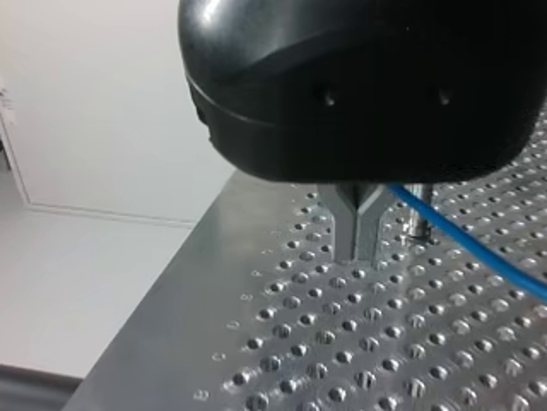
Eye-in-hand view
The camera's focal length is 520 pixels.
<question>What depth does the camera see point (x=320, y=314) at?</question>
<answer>0.25 meters</answer>
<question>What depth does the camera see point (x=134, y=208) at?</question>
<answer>1.58 meters</answer>
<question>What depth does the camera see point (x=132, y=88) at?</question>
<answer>1.38 meters</answer>
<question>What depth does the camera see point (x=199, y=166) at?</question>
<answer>1.45 meters</answer>
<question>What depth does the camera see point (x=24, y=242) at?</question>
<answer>1.52 meters</answer>
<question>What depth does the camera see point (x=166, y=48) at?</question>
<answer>1.30 meters</answer>
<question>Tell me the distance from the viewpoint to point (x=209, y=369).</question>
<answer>0.22 meters</answer>
